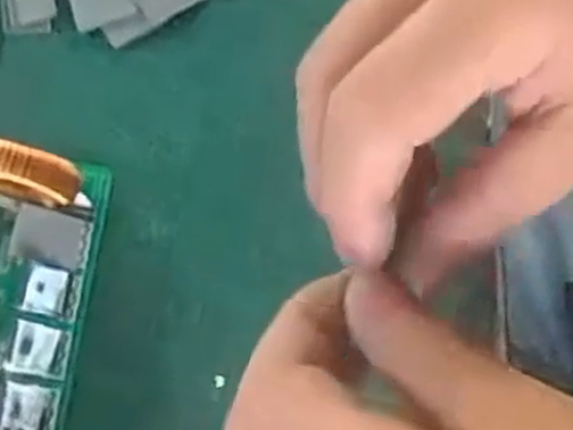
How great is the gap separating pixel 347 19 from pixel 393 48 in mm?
21

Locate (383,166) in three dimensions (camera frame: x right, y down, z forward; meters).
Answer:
(0.021, -0.010, 0.191)

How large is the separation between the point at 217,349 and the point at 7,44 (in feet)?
0.470

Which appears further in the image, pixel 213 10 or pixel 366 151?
pixel 213 10

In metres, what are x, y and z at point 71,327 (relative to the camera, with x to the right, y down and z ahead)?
(-0.074, 0.038, 0.306)

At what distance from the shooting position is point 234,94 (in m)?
0.334

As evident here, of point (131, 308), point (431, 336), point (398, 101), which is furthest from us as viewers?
point (131, 308)

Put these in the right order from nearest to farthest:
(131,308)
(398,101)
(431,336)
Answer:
(398,101) → (431,336) → (131,308)

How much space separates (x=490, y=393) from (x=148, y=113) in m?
0.179

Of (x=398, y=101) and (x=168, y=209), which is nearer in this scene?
(x=398, y=101)

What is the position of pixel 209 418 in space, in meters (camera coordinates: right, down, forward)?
(-0.026, 0.068, 0.301)

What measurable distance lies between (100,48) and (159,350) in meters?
0.118

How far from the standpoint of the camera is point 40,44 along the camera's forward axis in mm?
341

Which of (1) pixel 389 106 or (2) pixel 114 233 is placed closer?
(1) pixel 389 106

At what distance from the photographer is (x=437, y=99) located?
184 millimetres

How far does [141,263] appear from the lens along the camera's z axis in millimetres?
317

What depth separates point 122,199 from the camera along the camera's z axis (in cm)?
32.4

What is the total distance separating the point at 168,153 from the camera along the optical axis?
0.328 m

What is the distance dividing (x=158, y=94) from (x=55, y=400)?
0.116 meters

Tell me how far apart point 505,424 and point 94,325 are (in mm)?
158

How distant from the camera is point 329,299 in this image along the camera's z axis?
22.0 centimetres

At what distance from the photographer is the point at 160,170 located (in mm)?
327

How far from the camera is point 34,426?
0.290 metres
